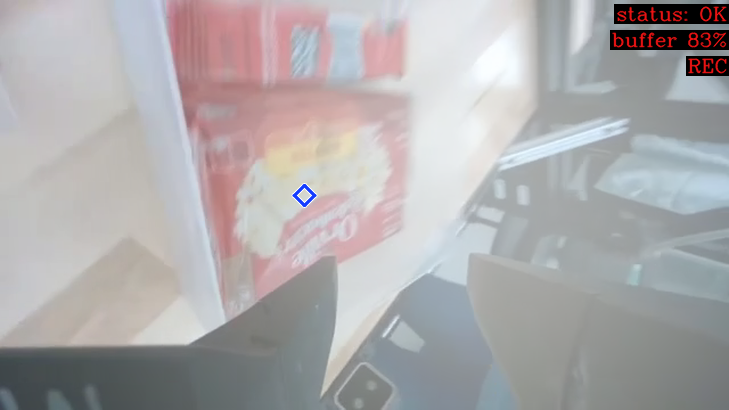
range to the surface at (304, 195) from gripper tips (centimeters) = 11.5
